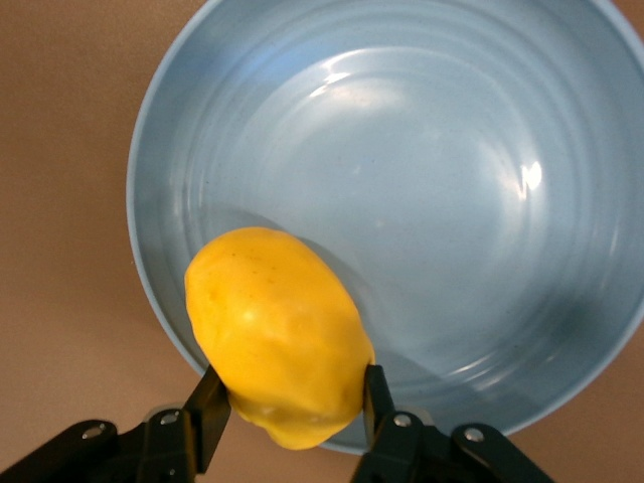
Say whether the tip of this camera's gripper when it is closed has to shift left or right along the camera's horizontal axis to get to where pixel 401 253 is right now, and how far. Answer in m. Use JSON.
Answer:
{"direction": "right", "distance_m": 0.044}

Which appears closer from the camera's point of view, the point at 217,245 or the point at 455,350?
the point at 217,245

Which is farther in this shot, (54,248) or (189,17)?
(54,248)

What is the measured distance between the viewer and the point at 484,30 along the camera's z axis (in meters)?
0.139

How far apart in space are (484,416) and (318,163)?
0.417ft

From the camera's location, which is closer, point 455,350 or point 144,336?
point 455,350

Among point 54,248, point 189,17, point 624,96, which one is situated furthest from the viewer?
point 54,248

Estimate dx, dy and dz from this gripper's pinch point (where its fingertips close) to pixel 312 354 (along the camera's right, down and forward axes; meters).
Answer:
(0.007, -0.023, -0.035)

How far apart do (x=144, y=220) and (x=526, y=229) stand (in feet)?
0.509

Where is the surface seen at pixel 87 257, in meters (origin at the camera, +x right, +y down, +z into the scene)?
(-0.117, 0.007, 0.191)

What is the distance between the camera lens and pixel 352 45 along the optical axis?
148 mm

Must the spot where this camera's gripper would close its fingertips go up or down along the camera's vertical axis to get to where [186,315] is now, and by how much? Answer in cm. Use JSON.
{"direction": "up", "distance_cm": 2.8}

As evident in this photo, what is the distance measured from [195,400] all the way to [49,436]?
6.34 inches

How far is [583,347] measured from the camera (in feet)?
0.492

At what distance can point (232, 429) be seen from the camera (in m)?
0.206

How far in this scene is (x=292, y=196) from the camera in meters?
0.166

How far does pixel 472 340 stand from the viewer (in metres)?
0.170

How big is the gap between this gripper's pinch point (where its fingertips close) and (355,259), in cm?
5.8

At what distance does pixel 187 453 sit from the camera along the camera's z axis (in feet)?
0.313

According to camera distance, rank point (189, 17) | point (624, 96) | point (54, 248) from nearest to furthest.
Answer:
point (624, 96)
point (189, 17)
point (54, 248)

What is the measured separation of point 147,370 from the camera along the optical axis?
20.3 cm

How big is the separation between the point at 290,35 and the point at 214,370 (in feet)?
0.429

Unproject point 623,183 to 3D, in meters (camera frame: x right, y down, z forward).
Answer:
(0.108, -0.022, 0.139)

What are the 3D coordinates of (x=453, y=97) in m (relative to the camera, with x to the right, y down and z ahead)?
(0.050, -0.056, 0.150)

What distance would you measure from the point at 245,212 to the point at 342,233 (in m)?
0.043

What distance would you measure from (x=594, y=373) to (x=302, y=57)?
16.4 cm

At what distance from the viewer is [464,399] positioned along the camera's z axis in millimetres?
169
